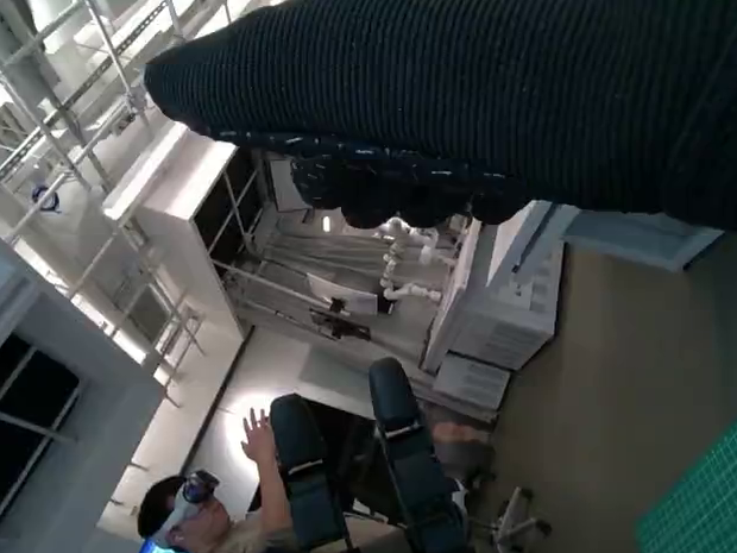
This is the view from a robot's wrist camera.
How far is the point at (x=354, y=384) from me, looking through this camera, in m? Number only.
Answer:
4.58
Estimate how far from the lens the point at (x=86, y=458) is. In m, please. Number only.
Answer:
3.00
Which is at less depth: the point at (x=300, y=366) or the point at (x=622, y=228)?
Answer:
point at (x=622, y=228)
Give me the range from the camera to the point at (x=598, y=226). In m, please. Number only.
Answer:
1.93
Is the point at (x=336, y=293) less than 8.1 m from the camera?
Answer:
yes
